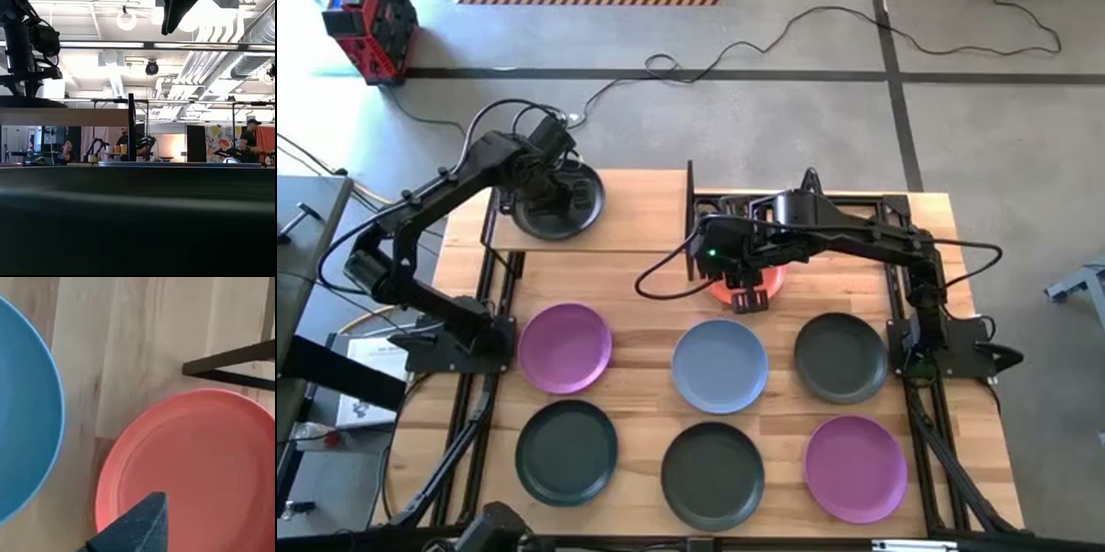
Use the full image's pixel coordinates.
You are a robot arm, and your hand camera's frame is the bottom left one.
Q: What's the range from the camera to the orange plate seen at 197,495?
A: Around 39cm.
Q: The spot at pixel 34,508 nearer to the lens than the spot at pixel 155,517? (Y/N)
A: N.
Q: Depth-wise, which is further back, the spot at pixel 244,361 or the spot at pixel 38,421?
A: The spot at pixel 38,421.
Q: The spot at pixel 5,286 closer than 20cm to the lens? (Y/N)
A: N.
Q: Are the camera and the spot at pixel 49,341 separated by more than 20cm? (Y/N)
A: Y.
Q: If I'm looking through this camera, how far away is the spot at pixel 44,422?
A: Around 34cm.
